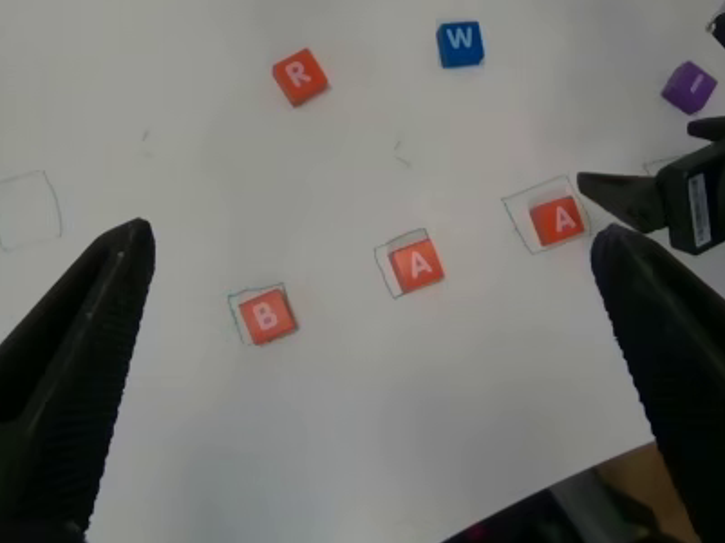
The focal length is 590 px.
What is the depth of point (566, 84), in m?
0.463
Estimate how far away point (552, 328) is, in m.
0.434
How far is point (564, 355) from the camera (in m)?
0.432
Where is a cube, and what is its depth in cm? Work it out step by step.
Position in the image: (416, 265)
Edge pixels: (395, 274), (439, 257)
Size in pixels = sqrt((439 - 395)**2 + (274 - 257)**2) = 47 px
Real size ~ 3.4 cm
Depth = focal length * real size / size in pixels = 590 * 3.4 / 47 = 42.7 cm
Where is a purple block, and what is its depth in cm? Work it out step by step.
Position in the image: (689, 85)
Edge pixels: (671, 76), (708, 100)
Size in pixels = sqrt((708 - 671)**2 + (100 - 76)**2) = 44 px
Real size ~ 3.5 cm
Depth = focal length * real size / size in pixels = 590 * 3.5 / 44 = 46.9 cm
